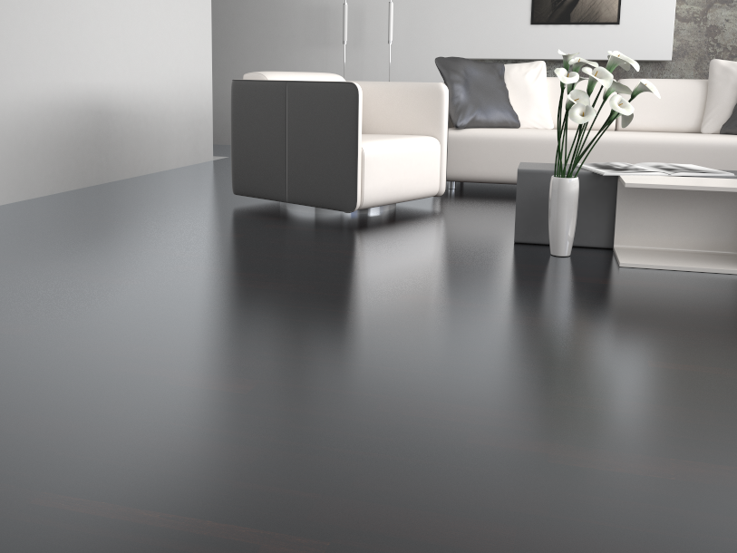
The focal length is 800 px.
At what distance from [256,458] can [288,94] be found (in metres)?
2.70

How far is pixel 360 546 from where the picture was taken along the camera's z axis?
1209 mm

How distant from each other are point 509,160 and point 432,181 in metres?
0.81

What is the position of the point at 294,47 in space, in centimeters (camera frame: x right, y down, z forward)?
(-71, -218, 744)

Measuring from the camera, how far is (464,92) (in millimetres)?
4854

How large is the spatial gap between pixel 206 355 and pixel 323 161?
1975mm

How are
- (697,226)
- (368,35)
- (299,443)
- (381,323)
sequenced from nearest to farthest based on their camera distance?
(299,443) < (381,323) < (697,226) < (368,35)

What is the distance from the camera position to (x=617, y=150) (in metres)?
4.62

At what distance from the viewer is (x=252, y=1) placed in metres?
7.44

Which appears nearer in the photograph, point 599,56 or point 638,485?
point 638,485

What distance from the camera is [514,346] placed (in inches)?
82.0

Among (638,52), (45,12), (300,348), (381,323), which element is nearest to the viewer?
(300,348)

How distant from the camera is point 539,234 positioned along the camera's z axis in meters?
3.34

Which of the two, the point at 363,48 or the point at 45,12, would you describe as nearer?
the point at 45,12

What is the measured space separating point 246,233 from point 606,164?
62.3 inches

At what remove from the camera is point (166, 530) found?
1.23 m

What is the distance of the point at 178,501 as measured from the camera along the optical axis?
51.8 inches

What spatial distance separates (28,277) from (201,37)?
382 cm

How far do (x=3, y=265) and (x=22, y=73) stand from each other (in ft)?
5.66

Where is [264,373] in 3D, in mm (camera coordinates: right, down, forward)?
(-241, 221, 1869)

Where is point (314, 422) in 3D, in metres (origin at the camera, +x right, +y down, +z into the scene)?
(-0.11, 0.29, 1.62)

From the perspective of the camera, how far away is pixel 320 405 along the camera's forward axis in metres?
1.70

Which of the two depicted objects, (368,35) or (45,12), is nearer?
(45,12)
